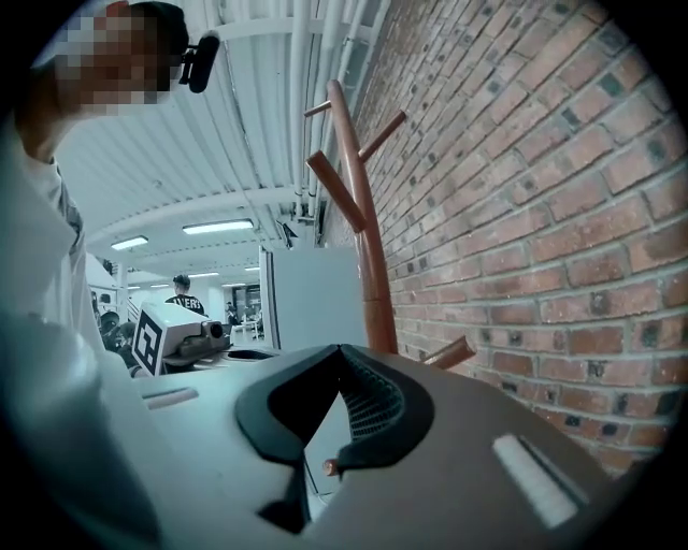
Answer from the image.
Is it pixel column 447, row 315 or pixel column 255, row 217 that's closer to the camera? pixel column 447, row 315
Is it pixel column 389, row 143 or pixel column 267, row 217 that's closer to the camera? pixel column 389, row 143
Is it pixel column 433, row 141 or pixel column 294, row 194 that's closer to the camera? pixel column 433, row 141
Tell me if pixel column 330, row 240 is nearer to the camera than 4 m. yes
